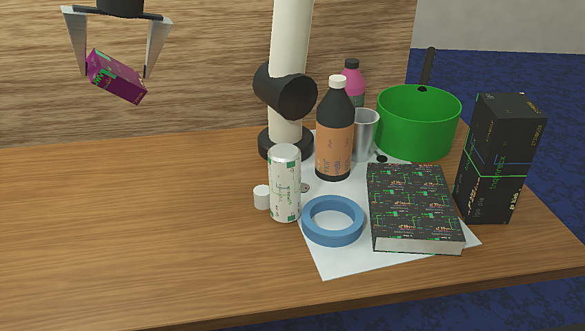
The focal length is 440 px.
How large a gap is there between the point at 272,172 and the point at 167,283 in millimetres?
229

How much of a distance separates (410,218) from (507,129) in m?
0.197

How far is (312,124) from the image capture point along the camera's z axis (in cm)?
102.4

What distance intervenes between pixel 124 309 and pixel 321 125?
0.431 meters

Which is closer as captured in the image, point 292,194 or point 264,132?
point 292,194

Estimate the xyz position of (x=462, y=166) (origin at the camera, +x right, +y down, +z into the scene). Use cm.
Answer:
(29.4, 0.2, 75.5)

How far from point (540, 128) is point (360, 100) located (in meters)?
0.381

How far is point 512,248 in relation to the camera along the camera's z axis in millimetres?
699

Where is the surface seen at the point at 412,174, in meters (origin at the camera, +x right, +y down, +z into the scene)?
(0.220, 0.016, 0.805)

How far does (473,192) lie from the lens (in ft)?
2.332

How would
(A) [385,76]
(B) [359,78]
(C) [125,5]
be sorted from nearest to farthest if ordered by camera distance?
(C) [125,5] < (B) [359,78] < (A) [385,76]

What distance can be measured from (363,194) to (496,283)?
0.262m

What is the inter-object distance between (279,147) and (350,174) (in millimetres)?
218

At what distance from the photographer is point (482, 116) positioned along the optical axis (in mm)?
674

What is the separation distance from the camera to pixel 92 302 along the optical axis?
24.44 inches

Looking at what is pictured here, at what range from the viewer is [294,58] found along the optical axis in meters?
0.787

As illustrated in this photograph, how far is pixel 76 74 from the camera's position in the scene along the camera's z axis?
119.9cm

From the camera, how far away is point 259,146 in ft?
2.956

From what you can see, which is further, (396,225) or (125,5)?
(396,225)

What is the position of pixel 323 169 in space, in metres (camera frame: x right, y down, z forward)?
(0.058, 0.007, 0.832)

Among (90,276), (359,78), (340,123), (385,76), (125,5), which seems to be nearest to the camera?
(125,5)

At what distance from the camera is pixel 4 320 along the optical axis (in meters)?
0.598
